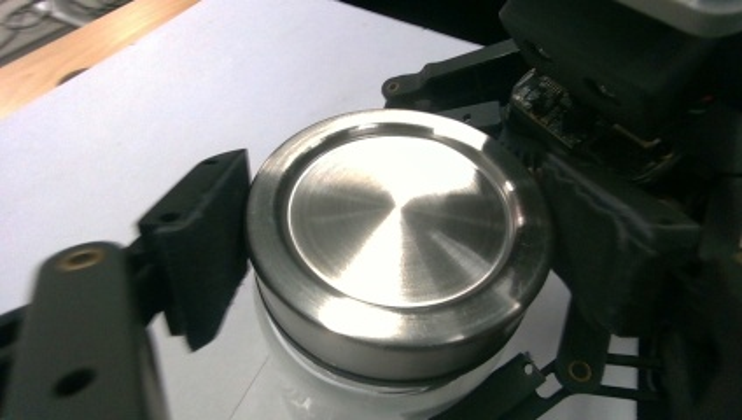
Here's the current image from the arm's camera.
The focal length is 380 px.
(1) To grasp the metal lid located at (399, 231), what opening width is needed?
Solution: Around 6.6 centimetres.
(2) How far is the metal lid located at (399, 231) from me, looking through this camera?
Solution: Around 8.6 centimetres.
